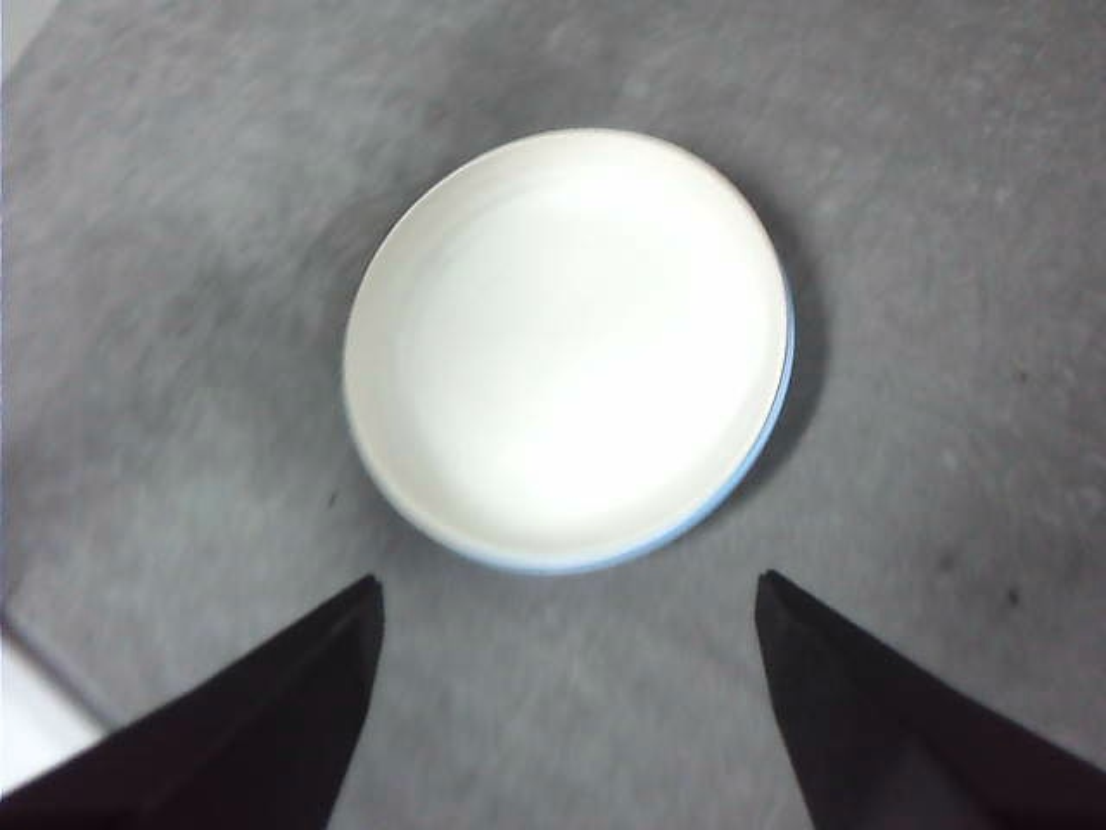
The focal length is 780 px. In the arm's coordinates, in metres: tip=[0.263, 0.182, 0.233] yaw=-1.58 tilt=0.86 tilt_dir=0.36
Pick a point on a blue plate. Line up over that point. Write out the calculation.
Blue plate: pixel (778, 407)
Going straight down, the gripper lands at: (769, 692)
Gap right in the picture ≈ 0.019 m
Gap up in the picture ≈ 0.102 m
Picture right, in the arm's axes = (cos(yaw), sin(yaw)) = (cos(-1.58), sin(-1.58)) = (-0.009, -1.000)
Picture up, in the arm's axes = (-sin(yaw), cos(yaw)) = (1.000, -0.009)
Move = gap right × picture right + gap up × picture up = 0.019 × (-0.009, -1.000) + 0.102 × (1.000, -0.009) = (0.102, -0.020) m
Target = tip + move = (0.263, 0.182) + (0.102, -0.020) = (0.365, 0.162) m
Length of the move = √(0.102² + (-0.020)²) = 0.104 m
Lined up already (within 0.02 m)? 0.104 ≥ 0.02, so no
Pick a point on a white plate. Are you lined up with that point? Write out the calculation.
White plate: pixel (567, 346)
Going straight down, the gripper lands at: (769, 692)
Gap right in the picture ≈ -0.074 m
Gap up in the picture ≈ 0.153 m
Picture right, in the arm's axes = (cos(yaw), sin(yaw)) = (cos(-1.58), sin(-1.58)) = (-0.009, -1.000)
Picture up, in the arm's axes = (-sin(yaw), cos(yaw)) = (1.000, -0.009)
Move = gap right × picture right + gap up × picture up = -0.074 × (-0.009, -1.000) + 0.153 × (1.000, -0.009) = (0.154, 0.073) m
Target = tip + move = (0.263, 0.182) + (0.154, 0.073) = (0.417, 0.255) m
Length of the move = √(0.154² + 0.073²) = 0.170 m
Lined up (within 0.02 m)? 0.170 ≥ 0.02, so no
